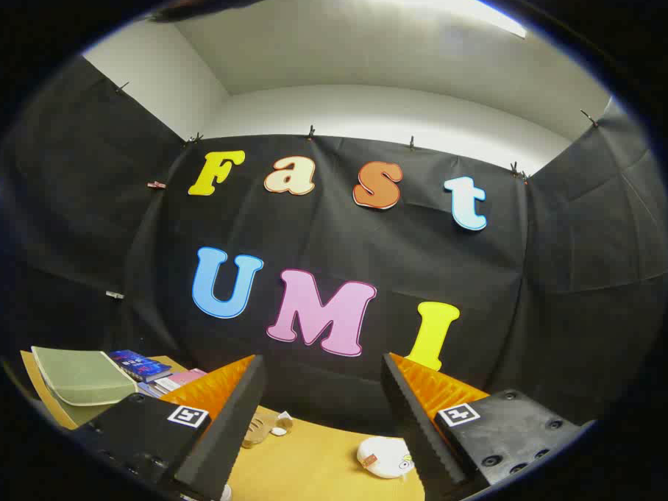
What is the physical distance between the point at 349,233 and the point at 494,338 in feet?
2.482

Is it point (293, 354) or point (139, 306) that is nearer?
point (293, 354)

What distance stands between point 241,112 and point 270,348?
6.591 feet

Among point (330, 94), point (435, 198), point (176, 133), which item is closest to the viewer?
point (435, 198)

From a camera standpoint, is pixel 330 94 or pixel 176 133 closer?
pixel 176 133

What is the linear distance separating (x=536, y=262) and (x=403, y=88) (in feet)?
5.557

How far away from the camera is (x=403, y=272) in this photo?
850 millimetres

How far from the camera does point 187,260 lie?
98.0 cm

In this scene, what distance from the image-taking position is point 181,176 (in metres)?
1.165

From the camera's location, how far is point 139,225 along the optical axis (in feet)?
3.416

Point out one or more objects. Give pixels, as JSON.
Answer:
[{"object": "small white shoe", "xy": [383, 455]}, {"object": "pale green storage box", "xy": [80, 379]}, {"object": "yellow table", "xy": [314, 470]}]

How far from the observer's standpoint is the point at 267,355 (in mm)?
804

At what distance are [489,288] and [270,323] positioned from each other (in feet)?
2.834

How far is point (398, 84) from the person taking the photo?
143.0cm

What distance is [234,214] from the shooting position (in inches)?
39.76

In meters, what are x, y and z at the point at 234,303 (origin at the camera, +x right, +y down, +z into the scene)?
(-0.396, 0.239, 0.880)

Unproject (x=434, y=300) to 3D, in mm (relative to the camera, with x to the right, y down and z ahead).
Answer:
(368, 207, 813)

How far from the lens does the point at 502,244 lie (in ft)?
2.750
